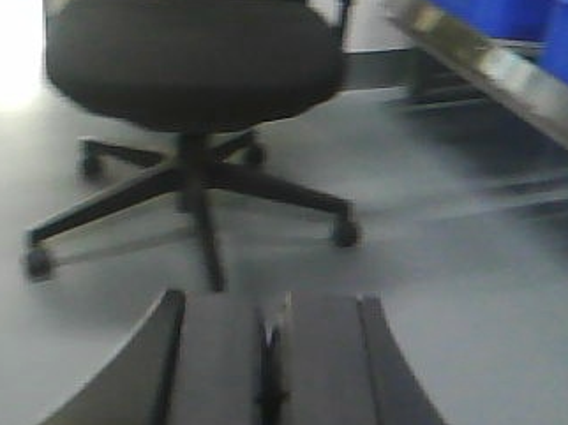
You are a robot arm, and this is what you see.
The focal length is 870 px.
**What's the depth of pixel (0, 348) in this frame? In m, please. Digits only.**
1.37

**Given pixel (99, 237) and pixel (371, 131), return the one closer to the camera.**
pixel (99, 237)

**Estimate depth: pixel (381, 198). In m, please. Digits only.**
1.89

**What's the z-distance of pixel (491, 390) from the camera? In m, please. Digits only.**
1.39

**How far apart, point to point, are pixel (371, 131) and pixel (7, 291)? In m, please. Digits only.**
1.04

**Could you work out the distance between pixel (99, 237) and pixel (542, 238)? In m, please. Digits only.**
0.89

